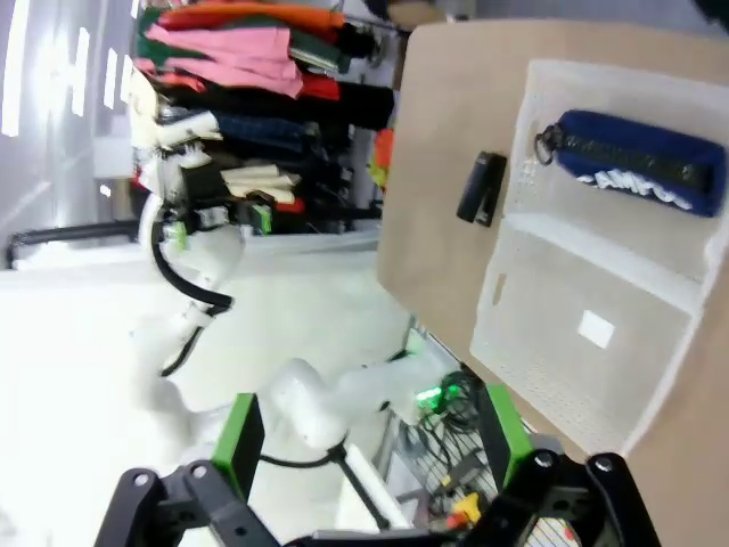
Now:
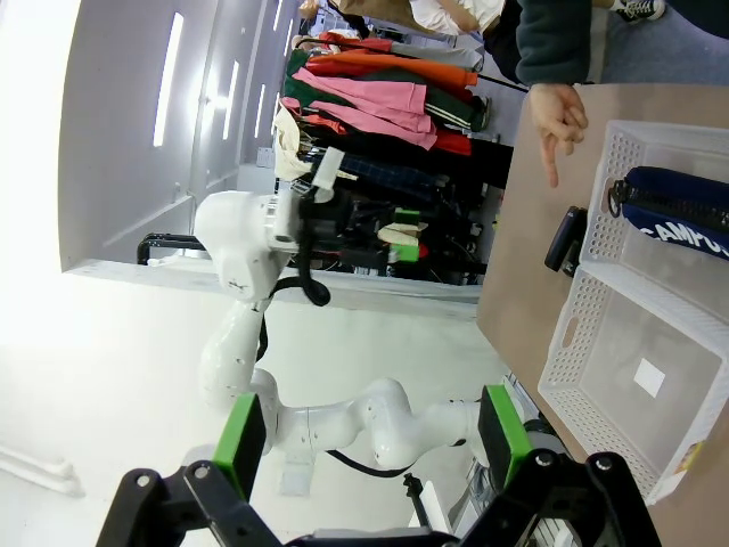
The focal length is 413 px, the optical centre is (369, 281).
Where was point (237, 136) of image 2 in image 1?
[90, 108]
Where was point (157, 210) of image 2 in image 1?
[17, 204]
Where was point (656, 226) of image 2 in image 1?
[596, 174]
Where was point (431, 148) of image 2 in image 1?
[297, 96]
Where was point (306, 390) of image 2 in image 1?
[202, 369]
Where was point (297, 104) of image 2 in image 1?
[152, 64]
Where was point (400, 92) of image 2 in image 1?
[261, 40]
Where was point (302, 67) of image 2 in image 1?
[154, 24]
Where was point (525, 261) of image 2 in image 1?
[428, 211]
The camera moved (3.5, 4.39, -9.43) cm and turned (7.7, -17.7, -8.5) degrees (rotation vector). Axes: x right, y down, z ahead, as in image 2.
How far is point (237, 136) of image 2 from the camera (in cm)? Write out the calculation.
Same point in image 1: (90, 108)
Lens distortion: too large to triangulate
Depth by eye ≈ 517.4 cm
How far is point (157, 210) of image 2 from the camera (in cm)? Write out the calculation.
Same point in image 1: (17, 204)
Lens distortion: too large to triangulate
Depth by eye ≈ 306.2 cm
